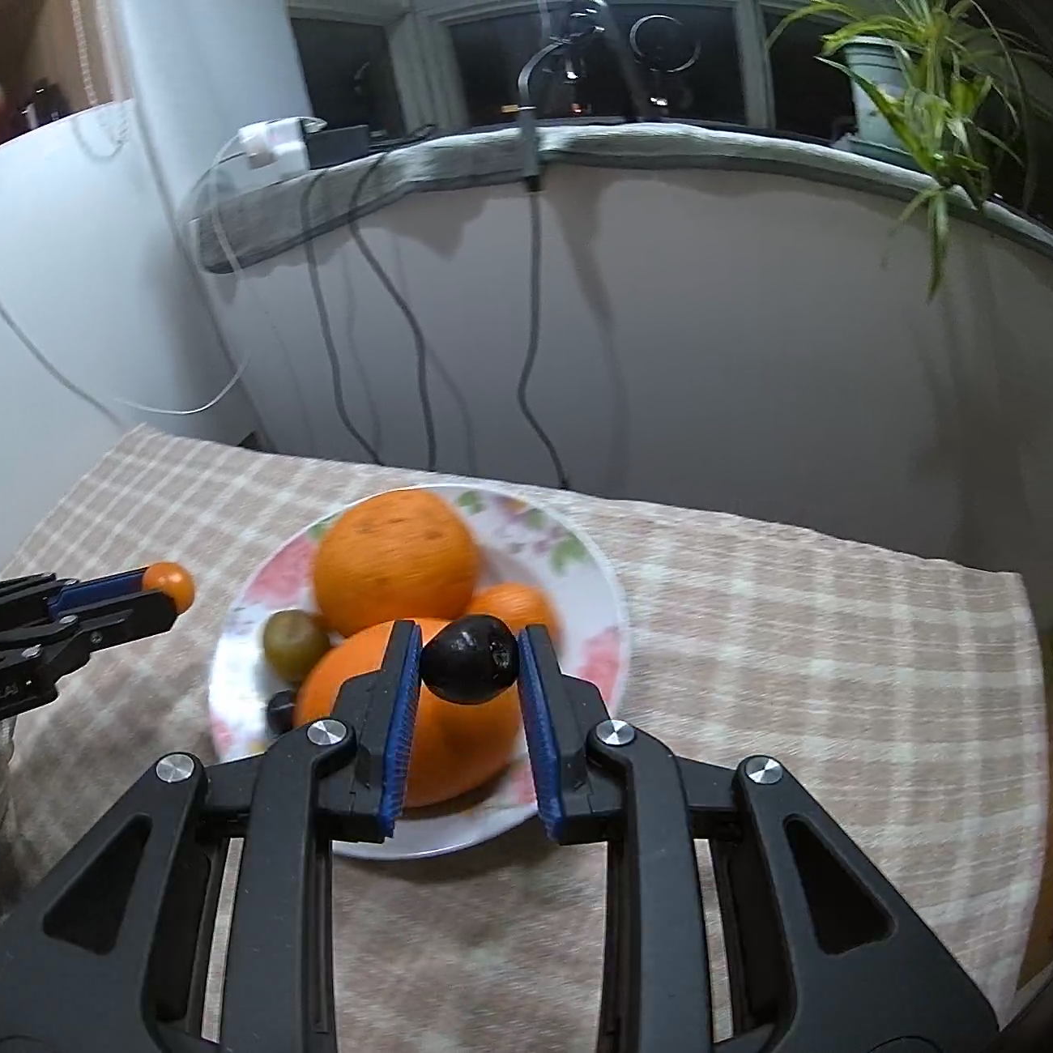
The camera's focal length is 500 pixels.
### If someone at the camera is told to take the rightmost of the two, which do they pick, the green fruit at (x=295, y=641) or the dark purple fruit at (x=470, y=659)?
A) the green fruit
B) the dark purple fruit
B

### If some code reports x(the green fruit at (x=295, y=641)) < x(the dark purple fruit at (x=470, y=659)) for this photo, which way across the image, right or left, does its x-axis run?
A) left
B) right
B

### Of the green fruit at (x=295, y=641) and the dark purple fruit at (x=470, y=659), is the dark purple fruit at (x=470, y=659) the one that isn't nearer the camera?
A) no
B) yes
A

